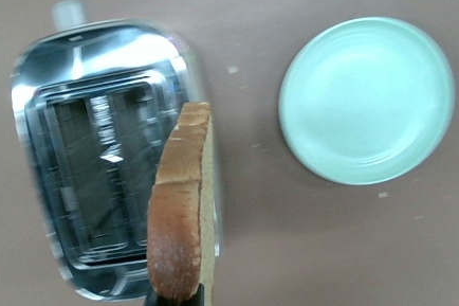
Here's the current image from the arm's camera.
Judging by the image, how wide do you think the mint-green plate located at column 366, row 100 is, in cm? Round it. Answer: roughly 21 cm
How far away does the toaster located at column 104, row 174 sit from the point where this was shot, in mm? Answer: roughly 356 mm
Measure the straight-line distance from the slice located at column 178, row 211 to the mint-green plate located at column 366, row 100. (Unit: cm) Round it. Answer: roughly 42 cm
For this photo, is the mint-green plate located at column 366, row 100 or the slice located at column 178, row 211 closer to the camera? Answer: the slice
